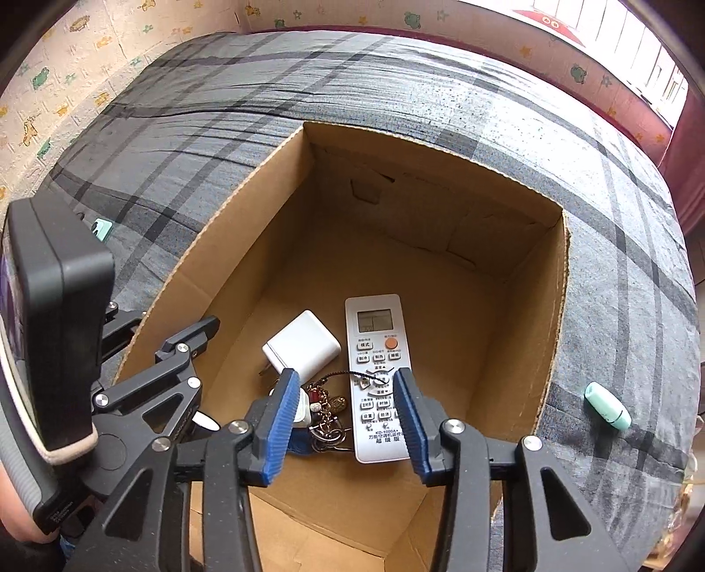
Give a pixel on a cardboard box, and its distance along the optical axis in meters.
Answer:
(552, 317), 0.121 meters

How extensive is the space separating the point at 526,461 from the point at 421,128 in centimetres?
41.3

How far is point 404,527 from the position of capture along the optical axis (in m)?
0.165

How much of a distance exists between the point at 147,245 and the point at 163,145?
271mm

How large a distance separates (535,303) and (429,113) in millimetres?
365

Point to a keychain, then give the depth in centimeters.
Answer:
(326, 406), 20.0 centimeters

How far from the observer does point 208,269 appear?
16.1cm

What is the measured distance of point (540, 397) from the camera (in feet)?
0.333

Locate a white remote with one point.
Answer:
(378, 374)

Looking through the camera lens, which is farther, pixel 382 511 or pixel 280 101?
pixel 280 101

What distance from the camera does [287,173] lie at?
19.2 cm

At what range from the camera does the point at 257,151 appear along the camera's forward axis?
335mm

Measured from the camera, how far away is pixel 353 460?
0.192 m

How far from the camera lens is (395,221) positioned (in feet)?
0.795

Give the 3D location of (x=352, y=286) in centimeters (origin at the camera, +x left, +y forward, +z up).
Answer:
(-0.4, 24.6, 1.8)

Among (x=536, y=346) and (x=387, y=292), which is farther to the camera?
(x=387, y=292)

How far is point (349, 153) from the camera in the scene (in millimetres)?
196

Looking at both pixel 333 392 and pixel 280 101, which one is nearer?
pixel 333 392

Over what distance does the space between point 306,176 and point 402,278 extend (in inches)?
4.97

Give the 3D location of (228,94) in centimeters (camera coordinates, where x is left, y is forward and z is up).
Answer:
(26.8, 42.8, 47.6)

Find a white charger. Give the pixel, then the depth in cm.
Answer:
(302, 346), 20.3 cm
